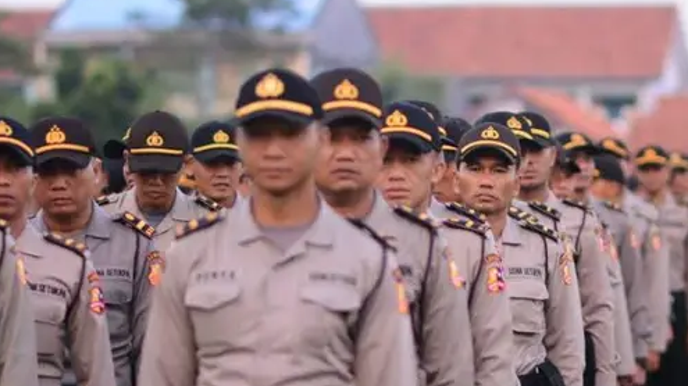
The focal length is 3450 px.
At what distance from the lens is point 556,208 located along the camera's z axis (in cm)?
1715

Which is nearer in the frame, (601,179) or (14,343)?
(14,343)

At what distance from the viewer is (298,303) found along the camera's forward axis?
30.2 ft

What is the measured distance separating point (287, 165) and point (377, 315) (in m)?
0.52

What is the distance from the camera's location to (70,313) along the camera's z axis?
12.4 m

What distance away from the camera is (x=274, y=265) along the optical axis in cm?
926

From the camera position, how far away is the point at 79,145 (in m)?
14.1

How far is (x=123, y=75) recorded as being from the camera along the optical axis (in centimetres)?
7163

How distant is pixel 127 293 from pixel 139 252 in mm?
191

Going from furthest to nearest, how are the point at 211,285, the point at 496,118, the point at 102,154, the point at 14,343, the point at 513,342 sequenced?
the point at 102,154 > the point at 496,118 > the point at 513,342 > the point at 14,343 > the point at 211,285

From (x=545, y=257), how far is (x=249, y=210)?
17.0 ft

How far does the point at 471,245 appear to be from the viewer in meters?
12.6

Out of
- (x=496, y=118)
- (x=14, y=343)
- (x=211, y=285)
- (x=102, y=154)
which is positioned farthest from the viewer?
(x=102, y=154)

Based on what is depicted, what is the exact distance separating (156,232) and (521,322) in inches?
77.2

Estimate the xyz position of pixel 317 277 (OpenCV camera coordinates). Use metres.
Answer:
(-0.07, 0.23, 9.28)

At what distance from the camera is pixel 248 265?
30.5 ft

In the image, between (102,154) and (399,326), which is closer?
(399,326)

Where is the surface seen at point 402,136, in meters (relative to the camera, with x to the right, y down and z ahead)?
(0.21, -0.21, 12.62)

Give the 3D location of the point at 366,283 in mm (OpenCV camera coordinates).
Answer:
(61, 249, 9441)

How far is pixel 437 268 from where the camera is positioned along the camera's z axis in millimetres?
11066

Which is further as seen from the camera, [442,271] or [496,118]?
[496,118]

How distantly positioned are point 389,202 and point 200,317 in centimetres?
336

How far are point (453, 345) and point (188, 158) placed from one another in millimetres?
7129
